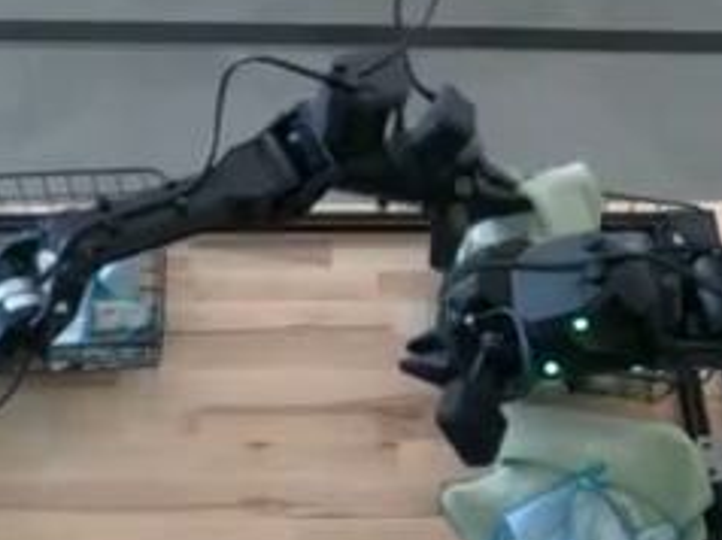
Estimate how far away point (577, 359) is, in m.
0.663
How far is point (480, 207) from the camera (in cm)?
87.9
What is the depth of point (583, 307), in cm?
57.9
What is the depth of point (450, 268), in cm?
83.3
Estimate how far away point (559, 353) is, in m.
0.668
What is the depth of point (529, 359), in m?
0.683
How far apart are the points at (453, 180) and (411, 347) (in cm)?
17.0
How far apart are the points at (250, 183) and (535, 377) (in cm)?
29.1
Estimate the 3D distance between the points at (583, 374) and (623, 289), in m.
0.111
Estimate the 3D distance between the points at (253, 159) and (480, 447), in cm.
32.4
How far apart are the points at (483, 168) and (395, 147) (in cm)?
8.4
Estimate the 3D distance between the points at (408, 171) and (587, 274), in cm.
28.9
